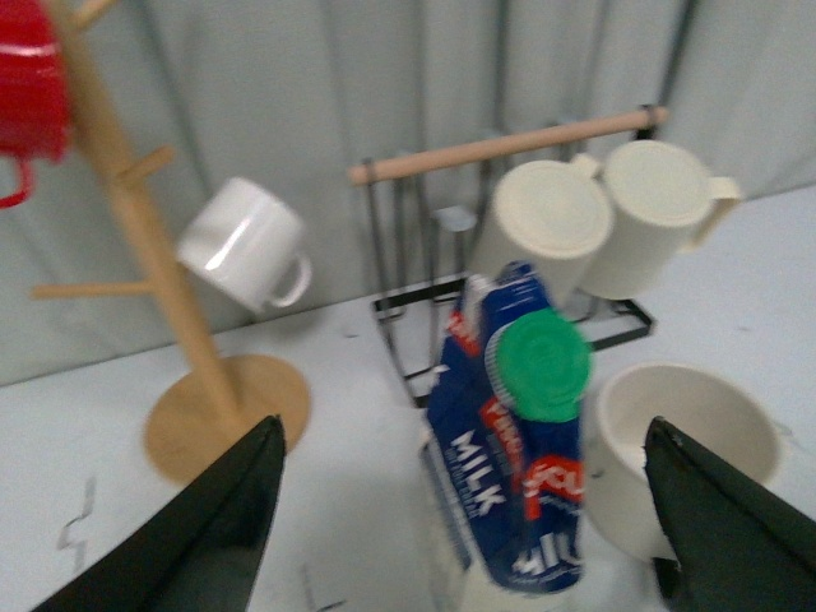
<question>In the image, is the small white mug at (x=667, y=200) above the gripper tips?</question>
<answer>yes</answer>
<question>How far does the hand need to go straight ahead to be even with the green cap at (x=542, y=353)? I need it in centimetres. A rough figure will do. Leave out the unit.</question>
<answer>5</answer>
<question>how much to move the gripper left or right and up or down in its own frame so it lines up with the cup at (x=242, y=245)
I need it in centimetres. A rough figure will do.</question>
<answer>left 11; down 5</answer>
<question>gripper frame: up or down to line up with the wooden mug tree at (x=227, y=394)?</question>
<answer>down</answer>
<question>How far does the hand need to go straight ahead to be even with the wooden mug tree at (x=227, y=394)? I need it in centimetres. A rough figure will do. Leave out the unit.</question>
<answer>22</answer>
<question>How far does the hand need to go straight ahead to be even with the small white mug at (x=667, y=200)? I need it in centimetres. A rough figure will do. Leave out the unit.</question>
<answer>24</answer>
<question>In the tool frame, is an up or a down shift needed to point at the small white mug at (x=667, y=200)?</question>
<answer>down</answer>
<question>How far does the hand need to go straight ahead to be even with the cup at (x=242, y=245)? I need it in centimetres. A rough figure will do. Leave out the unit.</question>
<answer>21</answer>
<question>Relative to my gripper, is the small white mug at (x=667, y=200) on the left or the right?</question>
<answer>right</answer>
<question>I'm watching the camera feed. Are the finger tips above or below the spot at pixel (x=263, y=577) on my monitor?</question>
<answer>above</answer>
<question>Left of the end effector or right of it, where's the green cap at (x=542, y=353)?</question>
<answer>right</answer>
